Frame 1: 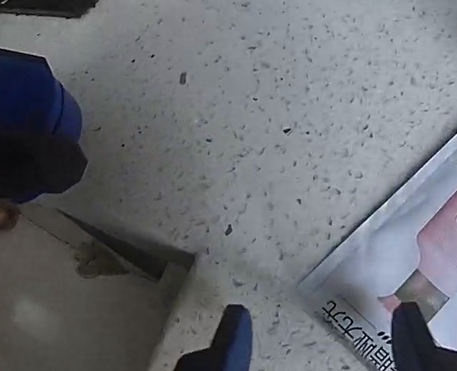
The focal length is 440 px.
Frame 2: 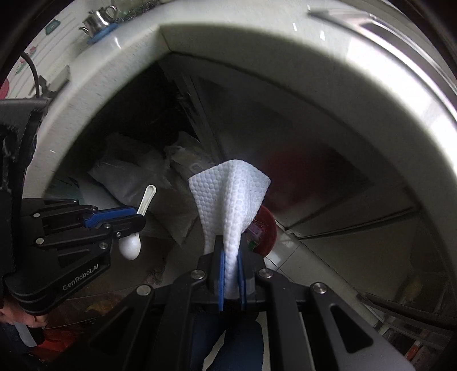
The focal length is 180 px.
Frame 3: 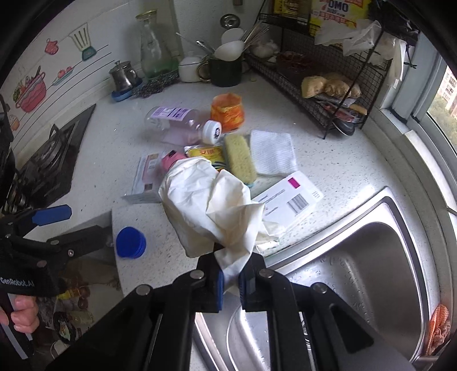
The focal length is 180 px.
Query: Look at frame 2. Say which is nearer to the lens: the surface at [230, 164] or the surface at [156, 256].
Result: surface at [230, 164]
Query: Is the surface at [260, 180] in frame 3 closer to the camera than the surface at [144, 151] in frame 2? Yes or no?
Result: yes
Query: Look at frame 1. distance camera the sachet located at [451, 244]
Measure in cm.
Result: 11.7
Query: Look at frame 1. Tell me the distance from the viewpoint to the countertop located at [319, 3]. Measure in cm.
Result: 17.4
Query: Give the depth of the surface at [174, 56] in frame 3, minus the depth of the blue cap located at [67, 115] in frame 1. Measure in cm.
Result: 27.7
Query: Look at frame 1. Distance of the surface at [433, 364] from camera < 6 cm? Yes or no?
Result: no
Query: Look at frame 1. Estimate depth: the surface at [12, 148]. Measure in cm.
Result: 10.1
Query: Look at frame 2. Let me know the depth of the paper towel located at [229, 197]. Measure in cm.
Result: 12.5
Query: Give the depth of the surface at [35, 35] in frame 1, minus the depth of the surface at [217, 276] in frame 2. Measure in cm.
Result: 13.4
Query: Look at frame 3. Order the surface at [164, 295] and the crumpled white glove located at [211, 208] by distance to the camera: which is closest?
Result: surface at [164, 295]
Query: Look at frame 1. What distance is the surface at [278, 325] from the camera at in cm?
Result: 12.2
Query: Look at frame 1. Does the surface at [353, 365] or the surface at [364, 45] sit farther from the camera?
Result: surface at [364, 45]
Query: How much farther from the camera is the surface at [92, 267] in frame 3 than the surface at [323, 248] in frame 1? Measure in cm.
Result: 40.4
